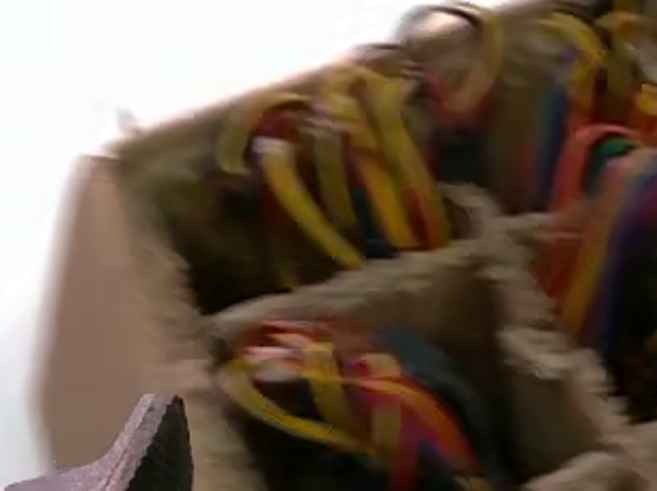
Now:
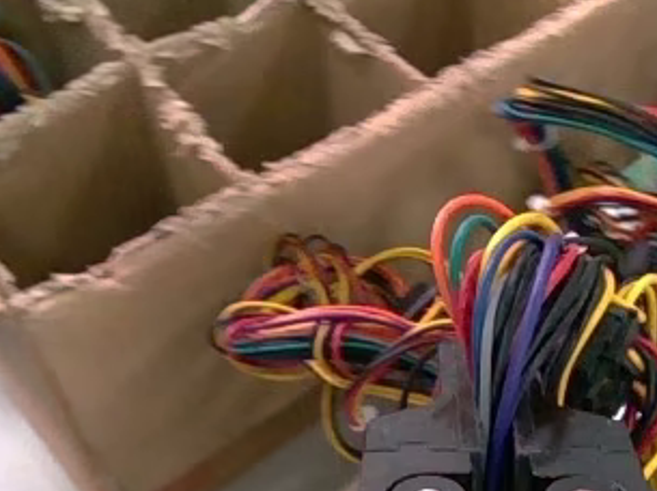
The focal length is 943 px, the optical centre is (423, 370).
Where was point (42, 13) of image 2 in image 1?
[503, 354]
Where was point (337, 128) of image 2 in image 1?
out of view
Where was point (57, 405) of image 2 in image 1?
out of view
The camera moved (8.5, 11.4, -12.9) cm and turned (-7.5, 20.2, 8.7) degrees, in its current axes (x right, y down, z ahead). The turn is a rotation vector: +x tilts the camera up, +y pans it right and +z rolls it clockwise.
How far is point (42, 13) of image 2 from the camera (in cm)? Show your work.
Match in image 1: (503, 354)
Lens distortion: small
With the camera's turn undone = (503, 354) rotated by (7.5, -20.2, -8.7) degrees = (151, 240)
Disparity in y = 240 - 13 = 227 px
Pixels from centre = 240 - 370 = -130 px
Depth = (focal length · move down - pixels from centre · move ahead) / disparity = (943 · 11.4 - (-130) · (-12.9)) / 227 = (10750.2 - 1677) / 227 = 9073.2 / 227 = 40.0 cm
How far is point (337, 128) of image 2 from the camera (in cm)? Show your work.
Match in image 1: out of view, so can't triangulate
Depth ≈ 46.0 cm
